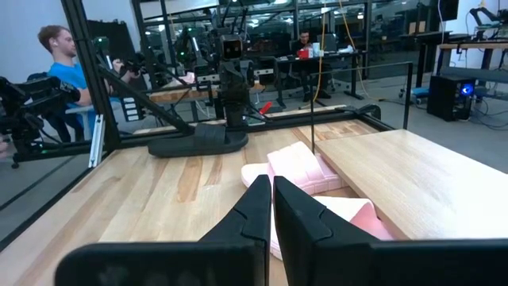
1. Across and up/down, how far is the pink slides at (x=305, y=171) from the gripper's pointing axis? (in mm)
Right: 75 mm, down: 139 mm.
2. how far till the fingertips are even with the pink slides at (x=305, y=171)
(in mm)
About 282 mm.
